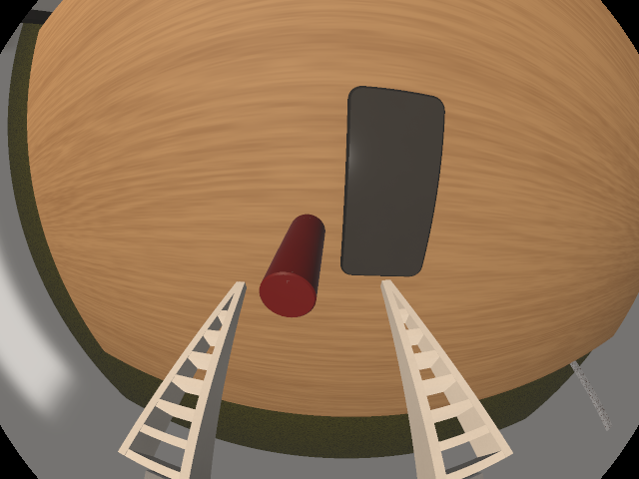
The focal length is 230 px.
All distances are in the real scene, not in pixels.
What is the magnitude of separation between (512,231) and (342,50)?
21.6 centimetres

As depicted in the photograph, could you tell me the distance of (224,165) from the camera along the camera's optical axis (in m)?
0.17

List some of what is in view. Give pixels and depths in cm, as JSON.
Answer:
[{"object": "phone", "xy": [389, 180], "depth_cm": 15.4}, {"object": "cylinder", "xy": [296, 269], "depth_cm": 10.5}]

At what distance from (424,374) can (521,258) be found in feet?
0.66

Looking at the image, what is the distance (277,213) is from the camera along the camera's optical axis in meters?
0.18

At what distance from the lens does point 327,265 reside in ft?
0.64

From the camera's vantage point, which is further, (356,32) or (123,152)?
(123,152)

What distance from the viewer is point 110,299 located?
0.26m

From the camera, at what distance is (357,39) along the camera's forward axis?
4.67 inches

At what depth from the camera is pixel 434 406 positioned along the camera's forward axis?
31.1 centimetres

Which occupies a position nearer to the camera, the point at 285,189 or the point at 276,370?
the point at 285,189

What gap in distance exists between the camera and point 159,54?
122mm

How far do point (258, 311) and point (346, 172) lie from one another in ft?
0.54

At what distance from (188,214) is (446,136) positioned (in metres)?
0.23

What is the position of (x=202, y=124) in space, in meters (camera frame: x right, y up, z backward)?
(-0.094, 0.092, -0.152)

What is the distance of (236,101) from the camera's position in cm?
14.4

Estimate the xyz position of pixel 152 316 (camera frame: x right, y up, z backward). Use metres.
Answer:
(-0.240, -0.111, -0.256)

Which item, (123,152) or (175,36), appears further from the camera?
(123,152)
